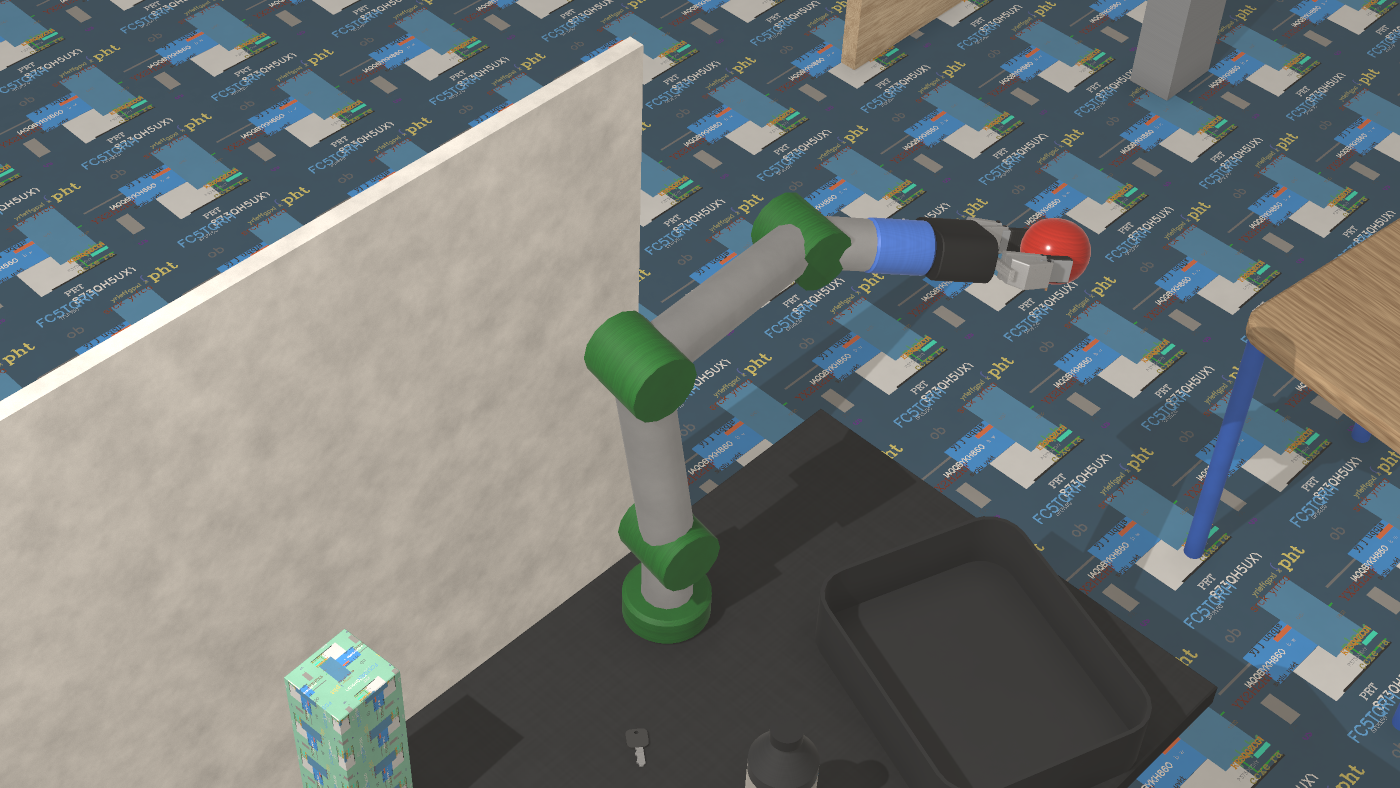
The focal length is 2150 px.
the key @ <637, 743> depth value	2.0 metres
the spot at <1039, 610> depth	2.2 metres
estimated 3D distance, the spot at <1041, 580> to the key @ <637, 743>	0.4 metres
distance camera to the spot at <910, 704>	2.1 metres
